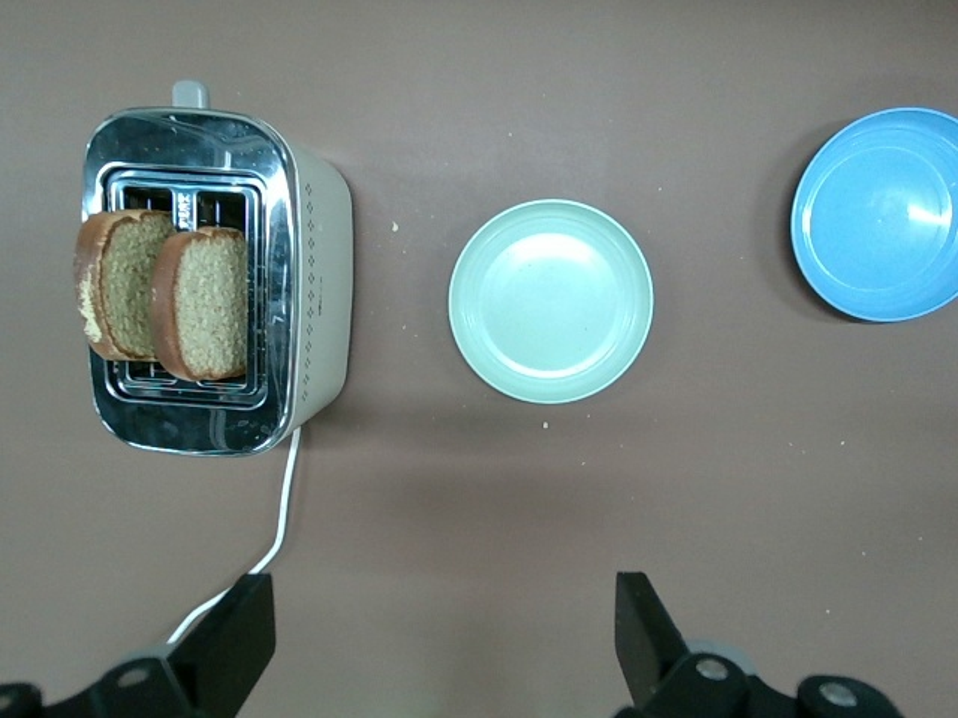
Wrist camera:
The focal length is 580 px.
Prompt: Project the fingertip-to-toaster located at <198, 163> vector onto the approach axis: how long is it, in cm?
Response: 24.8cm

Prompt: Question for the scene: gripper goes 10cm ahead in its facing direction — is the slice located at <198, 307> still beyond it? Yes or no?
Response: yes

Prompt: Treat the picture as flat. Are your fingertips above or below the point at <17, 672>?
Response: above

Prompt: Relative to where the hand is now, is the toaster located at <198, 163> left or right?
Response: left

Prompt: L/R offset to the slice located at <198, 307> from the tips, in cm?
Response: left 18.2cm

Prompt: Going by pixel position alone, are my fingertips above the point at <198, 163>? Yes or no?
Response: no

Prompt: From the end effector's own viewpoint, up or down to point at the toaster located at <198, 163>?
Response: up

